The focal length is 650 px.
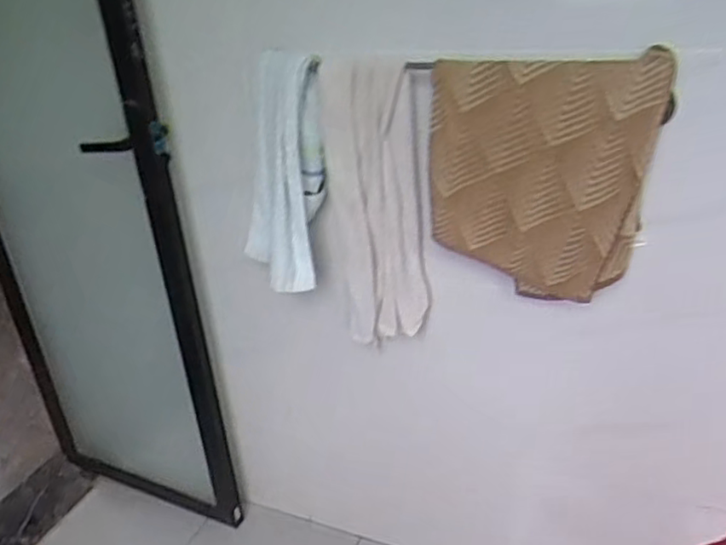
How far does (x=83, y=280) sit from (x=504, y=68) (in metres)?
1.16

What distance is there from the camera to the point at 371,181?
99.6 centimetres

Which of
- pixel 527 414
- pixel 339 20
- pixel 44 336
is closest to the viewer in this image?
pixel 339 20

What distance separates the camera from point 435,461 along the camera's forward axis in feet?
4.32

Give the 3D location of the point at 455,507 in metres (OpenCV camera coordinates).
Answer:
(0.191, 0.484, 1.350)

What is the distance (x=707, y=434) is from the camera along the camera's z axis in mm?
1077

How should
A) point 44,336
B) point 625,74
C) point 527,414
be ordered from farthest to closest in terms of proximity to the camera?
point 44,336
point 527,414
point 625,74

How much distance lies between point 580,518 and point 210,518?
860 millimetres

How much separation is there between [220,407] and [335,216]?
58.0 centimetres

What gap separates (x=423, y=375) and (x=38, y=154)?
0.92 m

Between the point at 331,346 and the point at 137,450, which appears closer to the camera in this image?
the point at 331,346

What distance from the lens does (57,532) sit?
1.52m

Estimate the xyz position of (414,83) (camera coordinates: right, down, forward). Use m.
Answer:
(0.070, -0.256, 0.889)

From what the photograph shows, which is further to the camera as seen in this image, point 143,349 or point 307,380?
point 143,349

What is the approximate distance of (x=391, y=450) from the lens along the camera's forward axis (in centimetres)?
132.6

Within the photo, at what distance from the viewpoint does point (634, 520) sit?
1209 millimetres

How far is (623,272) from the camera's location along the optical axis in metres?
0.95

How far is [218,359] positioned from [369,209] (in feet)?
1.74

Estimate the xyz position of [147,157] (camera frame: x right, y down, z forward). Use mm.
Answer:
(-357, -192, 1086)

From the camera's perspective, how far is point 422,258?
3.590ft

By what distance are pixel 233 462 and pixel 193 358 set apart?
0.29m

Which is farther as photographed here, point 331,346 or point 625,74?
point 331,346

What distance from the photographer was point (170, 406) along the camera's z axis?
1477 mm
